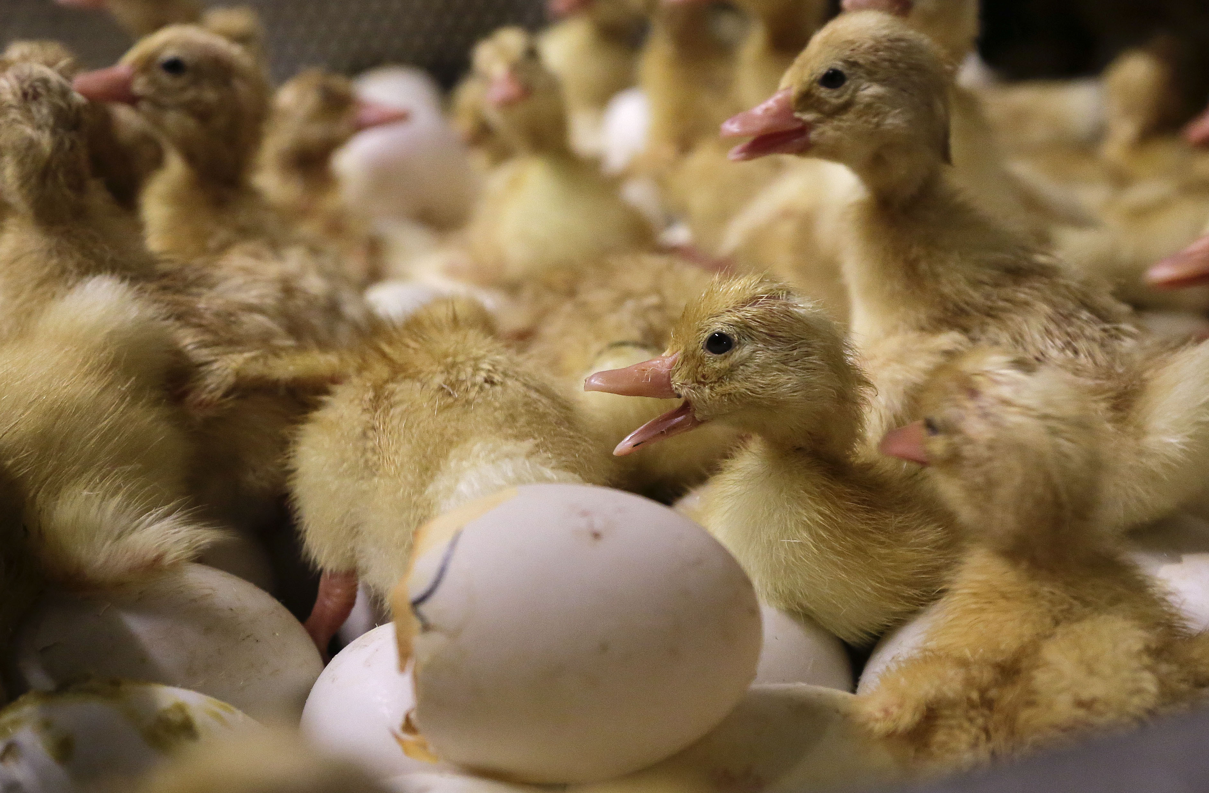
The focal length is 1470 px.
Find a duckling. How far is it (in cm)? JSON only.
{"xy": [227, 257], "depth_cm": 36.2}
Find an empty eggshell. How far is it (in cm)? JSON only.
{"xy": [572, 634], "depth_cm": 22.9}
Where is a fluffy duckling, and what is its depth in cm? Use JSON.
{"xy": [792, 458], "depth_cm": 29.2}
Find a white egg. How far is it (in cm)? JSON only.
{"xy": [174, 640], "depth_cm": 26.3}
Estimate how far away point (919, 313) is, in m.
0.318
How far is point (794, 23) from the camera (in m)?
0.458
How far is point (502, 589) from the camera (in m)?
0.230
